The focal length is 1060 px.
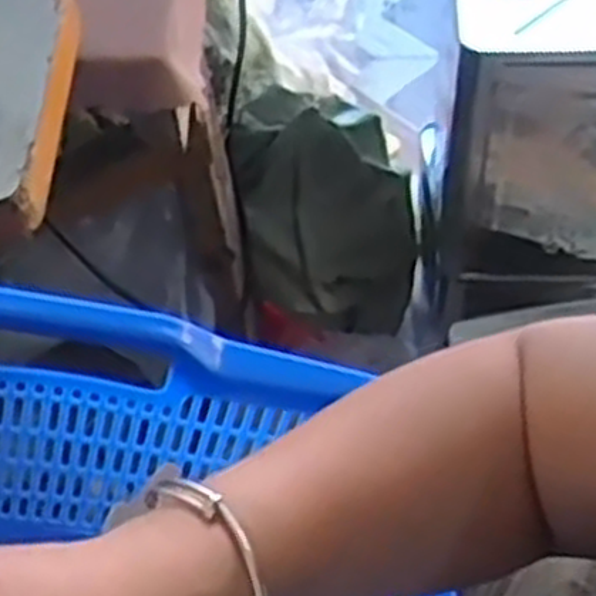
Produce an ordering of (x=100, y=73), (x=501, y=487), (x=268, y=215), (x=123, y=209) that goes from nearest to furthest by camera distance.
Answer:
1. (x=501, y=487)
2. (x=100, y=73)
3. (x=123, y=209)
4. (x=268, y=215)

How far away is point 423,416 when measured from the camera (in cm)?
39.2

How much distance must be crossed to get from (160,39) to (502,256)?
0.442 m

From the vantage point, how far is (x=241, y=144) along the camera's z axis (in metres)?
1.033

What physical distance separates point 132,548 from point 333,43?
4.159 feet

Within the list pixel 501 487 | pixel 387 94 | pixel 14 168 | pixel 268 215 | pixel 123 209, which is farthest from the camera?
pixel 387 94

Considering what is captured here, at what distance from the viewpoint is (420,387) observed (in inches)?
15.96

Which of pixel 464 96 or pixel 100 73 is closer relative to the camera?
pixel 100 73

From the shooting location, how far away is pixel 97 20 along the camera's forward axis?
2.352 ft

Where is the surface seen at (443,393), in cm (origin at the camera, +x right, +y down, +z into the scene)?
(5.5, 3.6, 40.2)

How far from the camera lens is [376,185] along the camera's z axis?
1122mm

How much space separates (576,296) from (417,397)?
666 millimetres

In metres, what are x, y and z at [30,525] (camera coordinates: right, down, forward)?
(-0.161, 0.137, 0.638)

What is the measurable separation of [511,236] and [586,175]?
0.315 feet

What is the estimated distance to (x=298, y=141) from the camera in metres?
1.038

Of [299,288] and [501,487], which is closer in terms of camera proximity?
[501,487]

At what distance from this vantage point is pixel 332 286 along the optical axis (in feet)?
3.665

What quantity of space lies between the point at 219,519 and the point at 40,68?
36.7cm

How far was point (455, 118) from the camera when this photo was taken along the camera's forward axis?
1107 mm

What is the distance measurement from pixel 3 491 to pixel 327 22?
40.17 inches

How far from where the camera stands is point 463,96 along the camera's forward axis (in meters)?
1.083

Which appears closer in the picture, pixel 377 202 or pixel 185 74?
pixel 185 74

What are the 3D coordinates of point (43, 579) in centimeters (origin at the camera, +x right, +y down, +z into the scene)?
(-7.3, 8.1, 30.4)
